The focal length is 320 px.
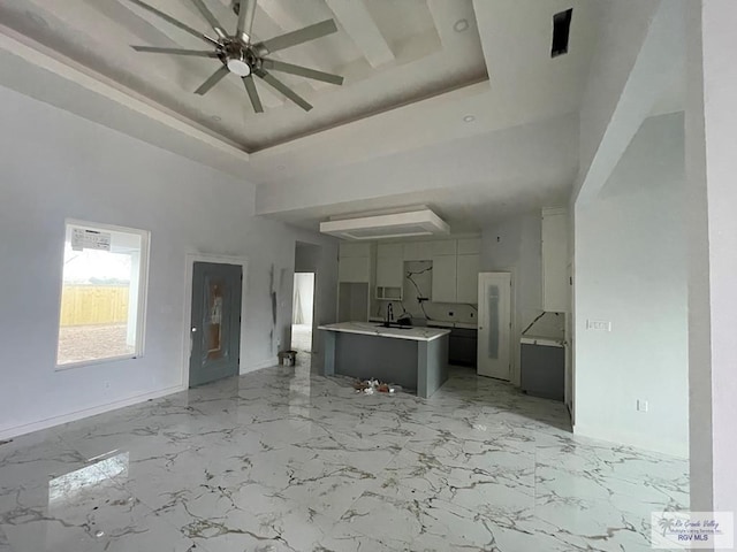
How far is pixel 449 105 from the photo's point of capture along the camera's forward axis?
9.89ft

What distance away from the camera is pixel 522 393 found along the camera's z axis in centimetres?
454

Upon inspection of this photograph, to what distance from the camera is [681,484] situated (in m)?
2.45

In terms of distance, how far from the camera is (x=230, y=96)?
3529 millimetres

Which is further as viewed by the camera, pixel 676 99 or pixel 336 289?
pixel 336 289

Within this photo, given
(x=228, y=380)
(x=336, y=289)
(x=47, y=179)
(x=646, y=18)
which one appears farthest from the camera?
(x=336, y=289)

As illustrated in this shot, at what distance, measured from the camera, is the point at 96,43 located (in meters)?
2.68

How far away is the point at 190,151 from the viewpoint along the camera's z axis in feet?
13.8

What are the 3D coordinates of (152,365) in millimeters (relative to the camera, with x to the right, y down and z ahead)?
(-2797, 1156, 4113)

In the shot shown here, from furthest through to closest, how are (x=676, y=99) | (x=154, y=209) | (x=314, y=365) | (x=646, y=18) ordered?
(x=314, y=365) > (x=154, y=209) > (x=676, y=99) > (x=646, y=18)

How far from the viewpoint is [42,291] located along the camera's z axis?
3.18 metres

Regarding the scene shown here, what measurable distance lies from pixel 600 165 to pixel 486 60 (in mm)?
1167

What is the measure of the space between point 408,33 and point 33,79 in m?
3.34

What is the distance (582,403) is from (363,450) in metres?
2.29

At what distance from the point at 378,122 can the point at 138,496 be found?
3784mm

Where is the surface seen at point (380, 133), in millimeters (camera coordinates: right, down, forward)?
(138, -1623, 3625)

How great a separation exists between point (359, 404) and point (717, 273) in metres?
3.77

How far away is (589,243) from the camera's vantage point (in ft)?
10.7

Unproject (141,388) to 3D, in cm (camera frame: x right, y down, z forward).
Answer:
(-285, 141, 398)

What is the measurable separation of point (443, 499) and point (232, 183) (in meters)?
5.00

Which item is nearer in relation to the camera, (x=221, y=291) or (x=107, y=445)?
(x=107, y=445)

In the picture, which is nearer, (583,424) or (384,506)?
(384,506)

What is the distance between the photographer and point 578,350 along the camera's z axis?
3275mm
